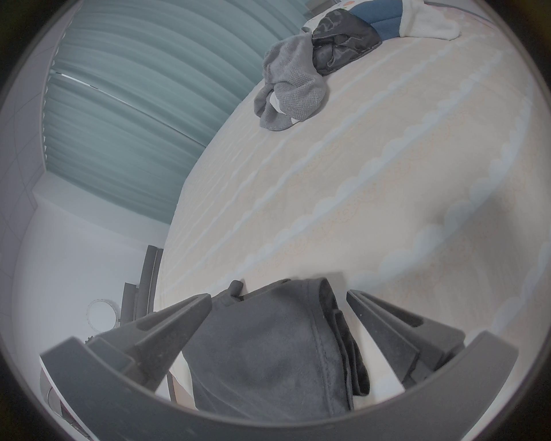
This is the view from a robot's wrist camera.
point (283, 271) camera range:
14.7 centimetres
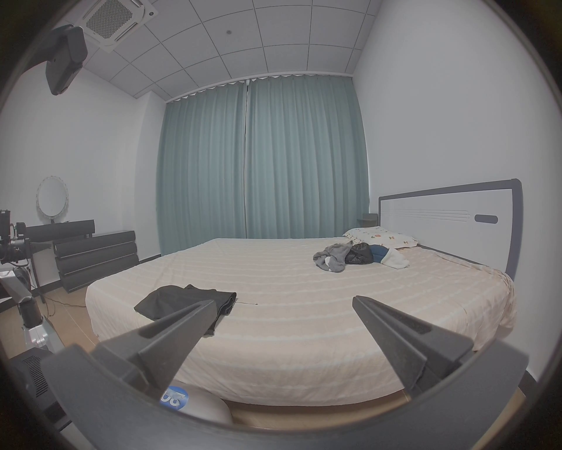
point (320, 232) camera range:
199.2 centimetres
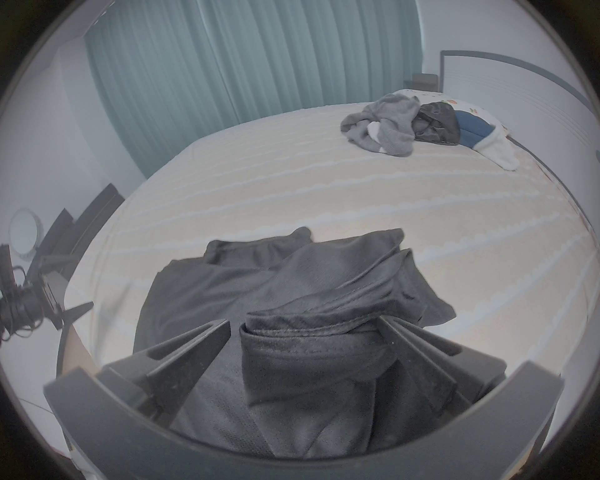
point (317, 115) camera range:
67.5 centimetres
